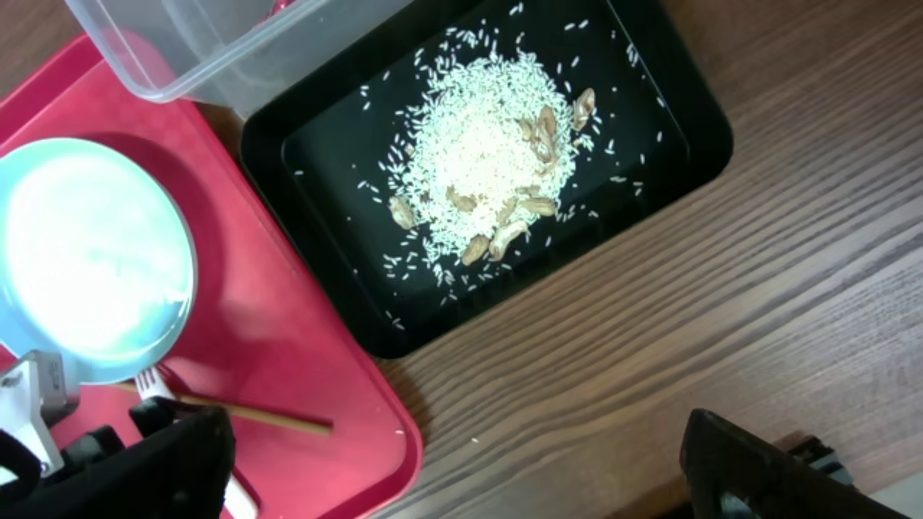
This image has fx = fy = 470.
- The light blue bowl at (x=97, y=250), relative to the gripper: left side or right side?
- For the light blue bowl, it's left.
- Is the black tray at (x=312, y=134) higher or lower than the gripper's aim point in the wrist camera, and by what distance?
- Jog 1.3cm up.
- Checking alignment with the white fork: does the arm go left or right?
- That's left.
- Is the black tray beyond where the jaws end up after a 10cm advance along their pointing direction?
- yes
- Please say whether the black tray lies to the right of the robot's hand.
- no
